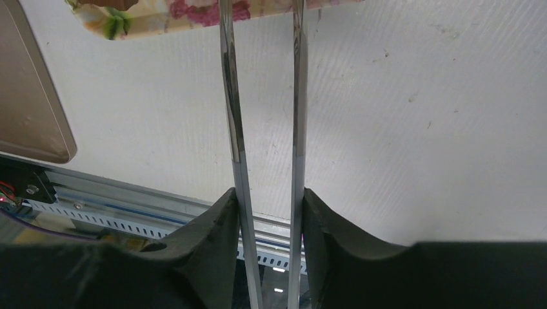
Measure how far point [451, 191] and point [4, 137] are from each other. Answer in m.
approx. 0.475m
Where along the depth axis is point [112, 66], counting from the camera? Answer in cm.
approx. 23.1cm
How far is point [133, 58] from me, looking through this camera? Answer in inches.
approx. 8.8in
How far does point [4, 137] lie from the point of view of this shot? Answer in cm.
approx. 30.6cm
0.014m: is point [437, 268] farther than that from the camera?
yes
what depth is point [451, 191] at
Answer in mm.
approx. 268mm
